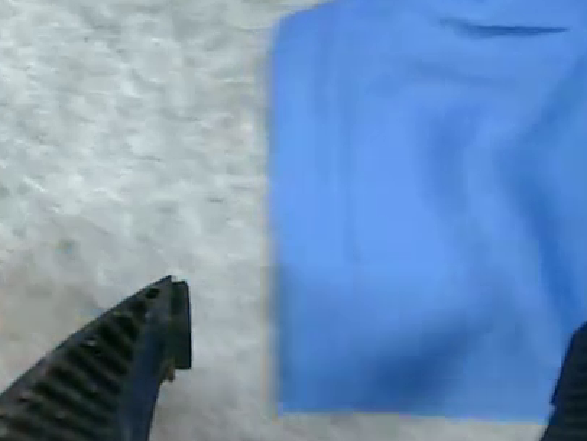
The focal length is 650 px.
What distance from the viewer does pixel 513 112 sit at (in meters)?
0.137

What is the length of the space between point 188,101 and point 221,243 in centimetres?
3.4

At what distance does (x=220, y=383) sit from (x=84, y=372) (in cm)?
7.4

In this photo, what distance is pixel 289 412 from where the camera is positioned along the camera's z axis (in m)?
0.175

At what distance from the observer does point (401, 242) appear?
5.95 inches

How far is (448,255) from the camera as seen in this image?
0.153 metres

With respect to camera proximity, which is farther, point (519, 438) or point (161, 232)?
point (519, 438)

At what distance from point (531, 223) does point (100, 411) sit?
10.0 centimetres

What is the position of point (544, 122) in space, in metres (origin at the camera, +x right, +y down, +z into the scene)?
(0.050, -0.020, 0.138)

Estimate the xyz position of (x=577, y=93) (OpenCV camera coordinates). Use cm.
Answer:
(5.5, -2.5, 13.6)

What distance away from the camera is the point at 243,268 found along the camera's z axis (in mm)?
154

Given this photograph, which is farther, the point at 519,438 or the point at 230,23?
the point at 519,438

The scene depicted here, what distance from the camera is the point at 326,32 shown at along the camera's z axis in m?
0.130

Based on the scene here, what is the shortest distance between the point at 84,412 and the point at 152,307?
0.089 ft

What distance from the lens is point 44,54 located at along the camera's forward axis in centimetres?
13.1

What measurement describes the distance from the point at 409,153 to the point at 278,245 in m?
0.036

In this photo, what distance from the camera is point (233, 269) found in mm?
155

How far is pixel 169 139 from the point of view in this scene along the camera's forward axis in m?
0.140

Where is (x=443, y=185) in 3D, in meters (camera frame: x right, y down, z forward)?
(0.032, -0.007, 0.145)

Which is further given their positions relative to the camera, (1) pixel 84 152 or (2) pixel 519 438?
(2) pixel 519 438

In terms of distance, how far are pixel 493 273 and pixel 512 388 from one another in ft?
0.112
